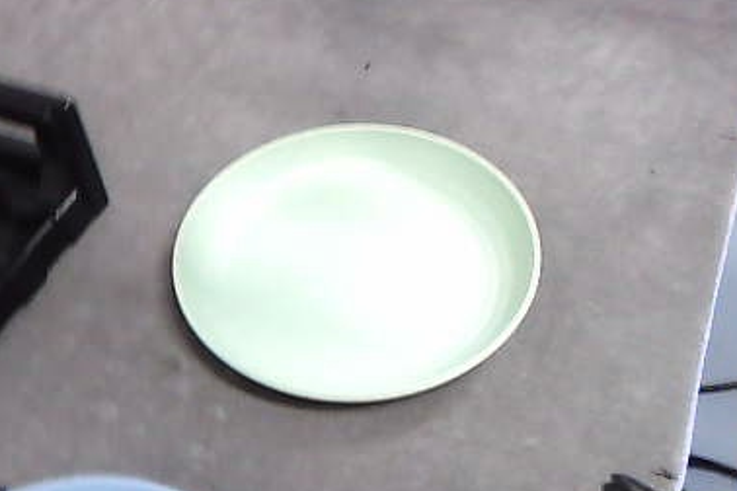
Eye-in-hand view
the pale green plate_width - 0.200 m.
